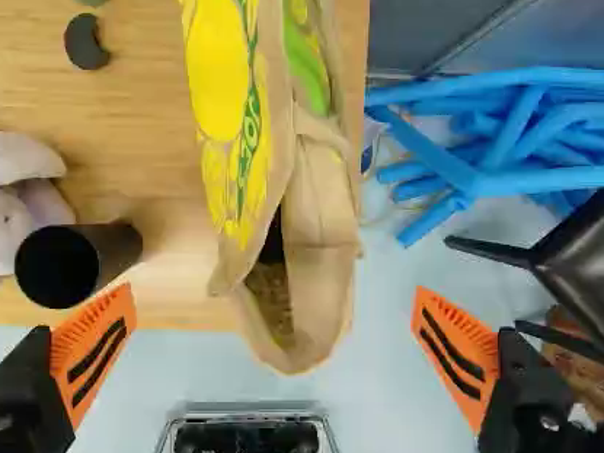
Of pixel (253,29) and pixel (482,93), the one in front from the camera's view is pixel (253,29).
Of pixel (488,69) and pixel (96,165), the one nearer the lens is pixel (96,165).
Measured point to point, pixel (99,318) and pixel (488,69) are 50.6 inches apart.
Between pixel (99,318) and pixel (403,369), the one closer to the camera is pixel (99,318).
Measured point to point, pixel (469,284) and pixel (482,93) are 26.0 inches apart.
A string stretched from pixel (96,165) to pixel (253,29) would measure 14.0 inches.
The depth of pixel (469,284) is 52.5 inches.
